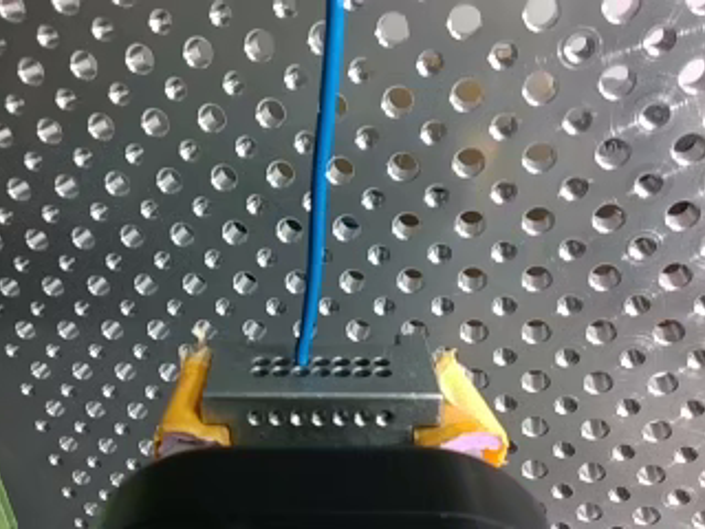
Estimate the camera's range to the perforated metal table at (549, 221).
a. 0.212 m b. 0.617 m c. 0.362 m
a
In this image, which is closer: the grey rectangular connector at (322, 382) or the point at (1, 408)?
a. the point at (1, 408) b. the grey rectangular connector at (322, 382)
b
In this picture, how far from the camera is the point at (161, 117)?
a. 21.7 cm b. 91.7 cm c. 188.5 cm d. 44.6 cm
a
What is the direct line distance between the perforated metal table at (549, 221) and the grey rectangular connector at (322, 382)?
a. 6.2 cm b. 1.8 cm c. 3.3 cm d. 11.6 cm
d
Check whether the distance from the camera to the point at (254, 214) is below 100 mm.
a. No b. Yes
a
